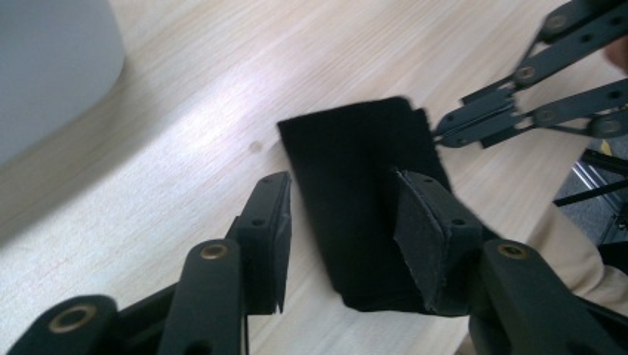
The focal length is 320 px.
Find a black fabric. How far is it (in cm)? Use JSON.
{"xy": [359, 141], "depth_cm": 15.3}
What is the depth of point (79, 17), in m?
0.095
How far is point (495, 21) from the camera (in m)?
0.226
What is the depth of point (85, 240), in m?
0.131
